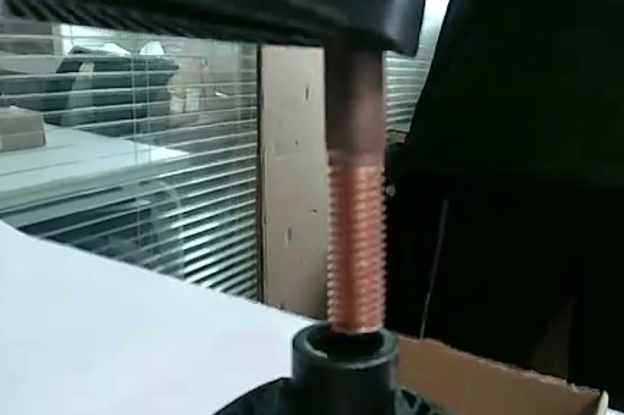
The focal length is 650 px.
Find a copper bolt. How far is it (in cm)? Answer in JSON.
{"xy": [355, 117], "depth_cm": 11.6}
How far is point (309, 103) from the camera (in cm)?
126.1
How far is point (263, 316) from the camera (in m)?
0.60
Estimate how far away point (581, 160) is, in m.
0.72
